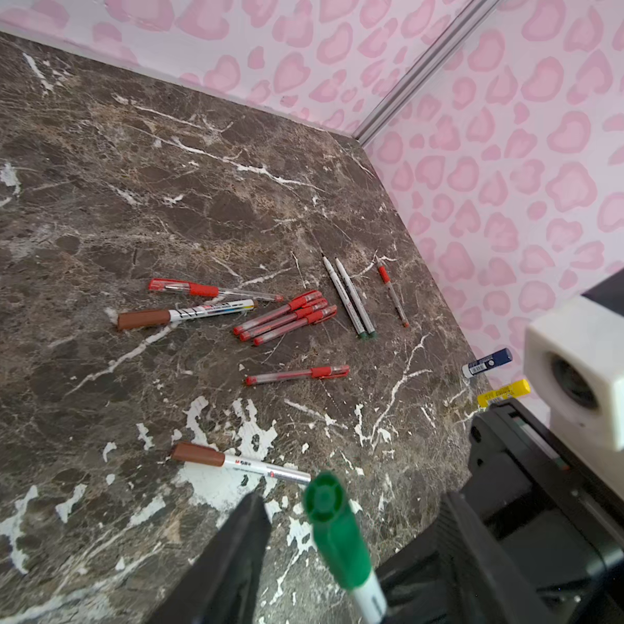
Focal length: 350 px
[request] Measure the width of the green cap at (354, 566) from the image. Measure in millimeters.
[reply] 12 mm
[request] Please report the distance between the lens and the green cap at (354, 566). Measure in millimeters.
[reply] 105 mm
